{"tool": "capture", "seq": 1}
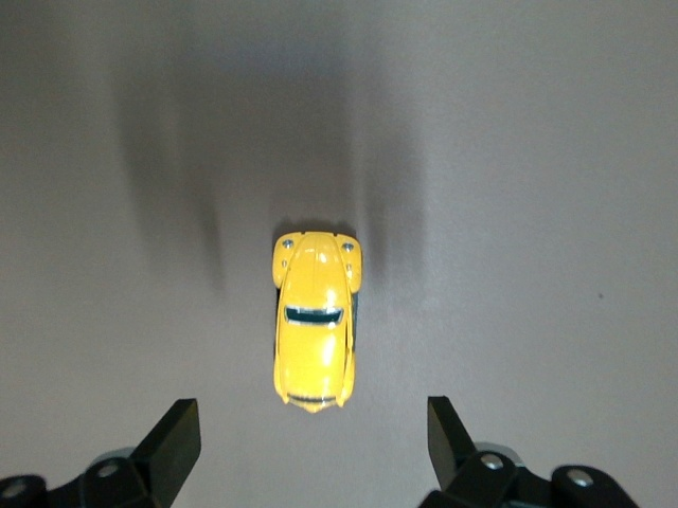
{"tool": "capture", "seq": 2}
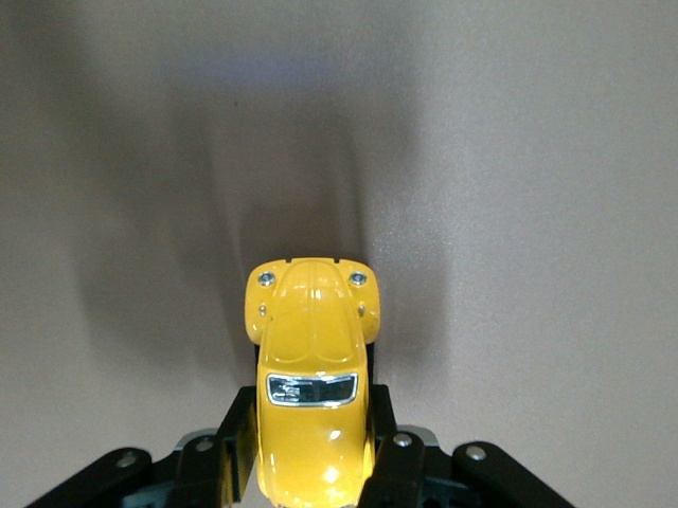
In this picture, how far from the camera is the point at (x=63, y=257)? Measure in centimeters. About 14.9 cm
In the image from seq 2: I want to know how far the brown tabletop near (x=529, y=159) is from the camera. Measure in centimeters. About 14.3 cm
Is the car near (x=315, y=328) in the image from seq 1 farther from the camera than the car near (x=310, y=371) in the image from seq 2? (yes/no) Yes
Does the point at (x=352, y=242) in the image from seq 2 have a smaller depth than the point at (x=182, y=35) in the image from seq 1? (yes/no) Yes
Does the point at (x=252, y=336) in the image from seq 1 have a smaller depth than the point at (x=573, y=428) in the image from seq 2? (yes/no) No
